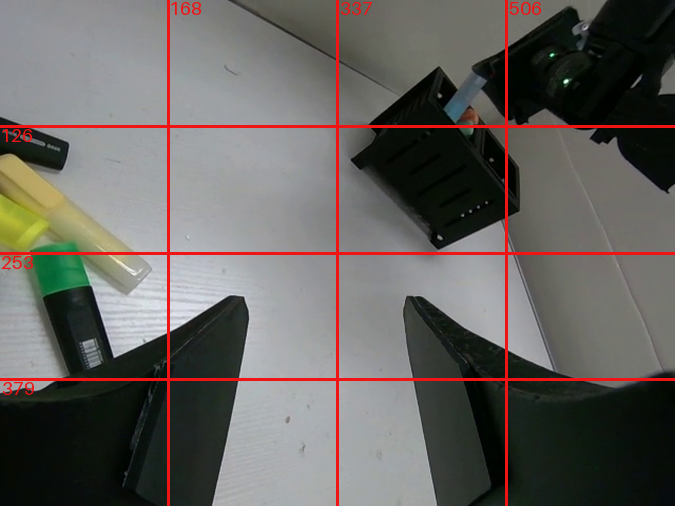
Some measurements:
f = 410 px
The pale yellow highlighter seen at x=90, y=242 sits 278 mm from the camera.
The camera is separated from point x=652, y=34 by 310 mm.
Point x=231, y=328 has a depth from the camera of 128 mm.
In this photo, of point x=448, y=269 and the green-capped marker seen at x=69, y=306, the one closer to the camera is the green-capped marker seen at x=69, y=306.
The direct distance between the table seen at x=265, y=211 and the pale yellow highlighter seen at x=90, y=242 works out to 167 mm.
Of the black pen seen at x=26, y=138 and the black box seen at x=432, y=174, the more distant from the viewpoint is the black box.
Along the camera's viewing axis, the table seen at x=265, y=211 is 410 mm out.
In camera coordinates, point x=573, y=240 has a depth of 773 mm.
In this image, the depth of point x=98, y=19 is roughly 365 mm.
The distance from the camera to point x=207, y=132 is 400 mm.
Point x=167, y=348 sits 94 mm from the camera.
